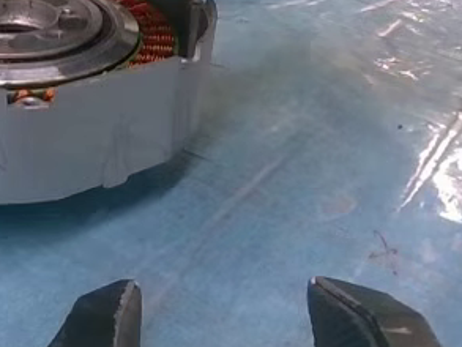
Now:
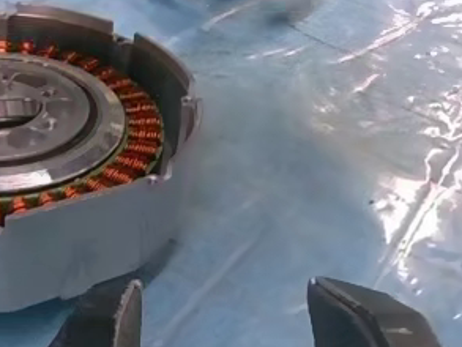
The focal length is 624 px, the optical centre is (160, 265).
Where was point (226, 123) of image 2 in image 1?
[250, 61]
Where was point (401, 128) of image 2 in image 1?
[426, 67]
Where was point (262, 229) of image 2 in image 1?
[291, 149]
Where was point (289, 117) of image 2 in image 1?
[313, 57]
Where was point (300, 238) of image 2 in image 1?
[329, 157]
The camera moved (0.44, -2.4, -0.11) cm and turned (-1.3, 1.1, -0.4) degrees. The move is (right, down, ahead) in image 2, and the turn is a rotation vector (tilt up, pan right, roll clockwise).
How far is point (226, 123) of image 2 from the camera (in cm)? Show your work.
Same point in image 1: (250, 61)
Lens distortion: small
Corrected for the turn = (250, 61) rotated by (1.3, -1.1, 0.4) degrees = (240, 46)
Disparity in y = 46 − 123 = -77 px
Pixels from centre = 46 − 265 = -219 px
Depth = (focal length × move down − pixels from centre × move ahead) ÷ disparity = (624 × (-2.4) − (-219) × (-0.11)) ÷ (-77) = (-1497.6 − 24.09) ÷ (-77) = -1521.69 ÷ (-77) = 19.8 cm
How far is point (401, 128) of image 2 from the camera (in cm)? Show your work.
Same point in image 1: (426, 67)
Lens distortion: small
Corrected for the turn = (426, 67) rotated by (1.3, -1.1, 0.4) degrees = (415, 55)
Disparity in y = 55 − 128 = -73 px
Pixels from centre = 55 − 265 = -210 px
Depth = (focal length × move down − pixels from centre × move ahead) ÷ disparity = (624 × (-2.4) − (-210) × (-0.11)) ÷ (-73) = (-1497.6 − 23.1) ÷ (-73) = -1520.7 ÷ (-73) = 20.8 cm
